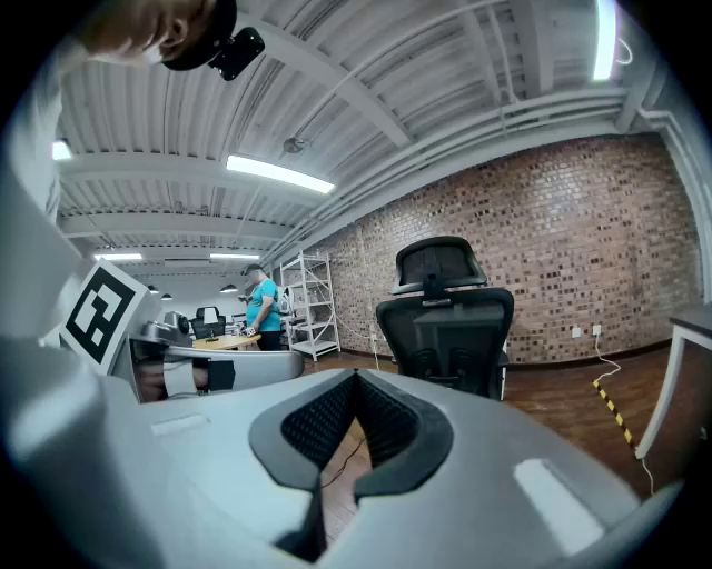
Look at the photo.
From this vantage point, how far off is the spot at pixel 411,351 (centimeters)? 67.5 cm
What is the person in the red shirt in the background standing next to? The person in the background is wearing a turquoise shirt, not a red one, and is standing next to a wooden-topped table.
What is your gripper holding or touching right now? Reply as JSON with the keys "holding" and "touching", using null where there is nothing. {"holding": null, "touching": null}
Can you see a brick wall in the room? Yes, there is one.
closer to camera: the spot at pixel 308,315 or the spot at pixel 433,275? the spot at pixel 433,275
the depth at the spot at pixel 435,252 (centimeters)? 54.7 cm
